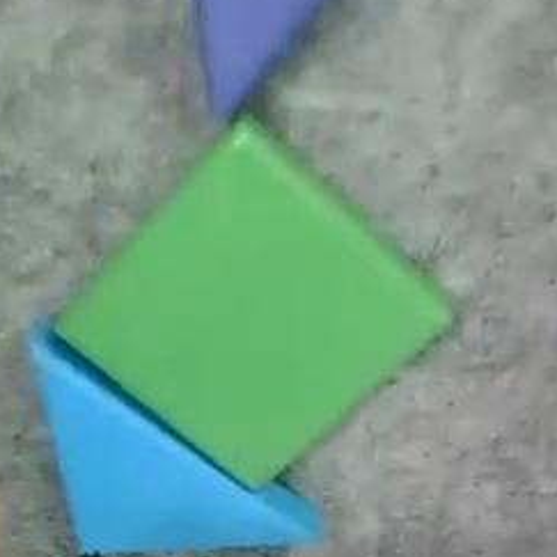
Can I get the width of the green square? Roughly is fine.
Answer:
Approx. 35mm
